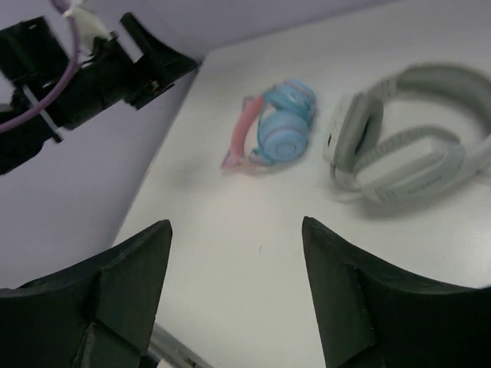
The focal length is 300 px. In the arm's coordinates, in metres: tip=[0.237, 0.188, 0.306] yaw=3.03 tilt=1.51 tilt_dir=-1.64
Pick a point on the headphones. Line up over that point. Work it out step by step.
Headphones: at (284, 109)
Spot straight below the gripper: (391, 323)
Gap right in the picture: about -0.063 m
Gap up in the picture: about 0.325 m
Picture right, in the arm's axes = (cos(yaw), sin(yaw)) = (cos(3.03), sin(3.03)) = (-0.994, 0.111)
Picture up, in the arm's axes = (-sin(yaw), cos(yaw)) = (-0.111, -0.994)
Move = gap right * picture right + gap up * picture up = -0.063 * (-0.994, 0.111) + 0.325 * (-0.111, -0.994) = (0.027, -0.330) m
Goal = tip + move = (0.237, 0.188) + (0.027, -0.330) = (0.264, -0.142) m
Length of the move = sqrt(0.027^2 + (-0.330)^2) = 0.331 m
Lined up before the move (within 0.02 m)? 0.331 >= 0.02, so no
